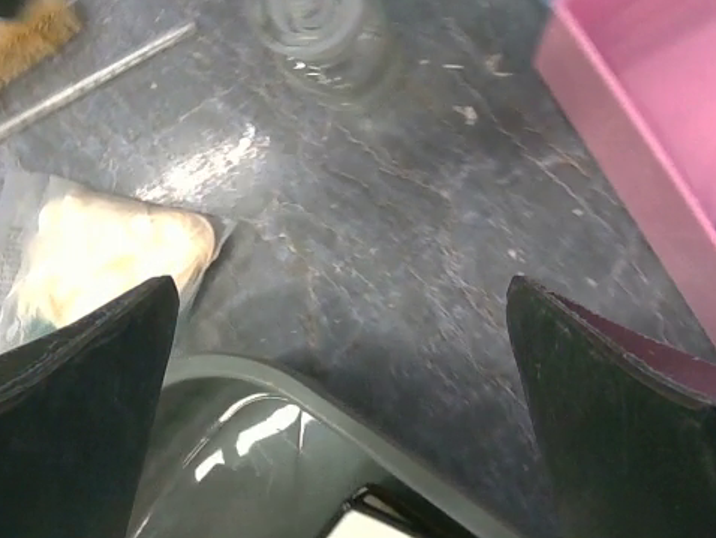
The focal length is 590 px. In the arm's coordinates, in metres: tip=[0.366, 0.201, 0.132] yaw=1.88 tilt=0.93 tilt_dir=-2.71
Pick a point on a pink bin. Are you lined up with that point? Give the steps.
Pink bin: pixel (668, 54)
Going straight down, the gripper lands at: (385, 274)
Offset right in the image ≈ 0.120 m
Offset up in the image ≈ 0.091 m
Image right, in the arm's axes = (cos(yaw), sin(yaw)) = (cos(1.88), sin(1.88)) = (-0.304, 0.953)
Image up, in the arm's axes = (-sin(yaw), cos(yaw)) = (-0.953, -0.304)
Move = offset right · image right + offset up · image up = 0.120 · (-0.304, 0.953) + 0.091 · (-0.953, -0.304) = (-0.123, 0.087) m
New position = tip + move = (0.366, 0.201) + (-0.123, 0.087) = (0.243, 0.288) m
Length of the move = √((-0.123)² + 0.087²) = 0.151 m
Lined up (within 0.02 m)? 0.151 ≥ 0.02, so no
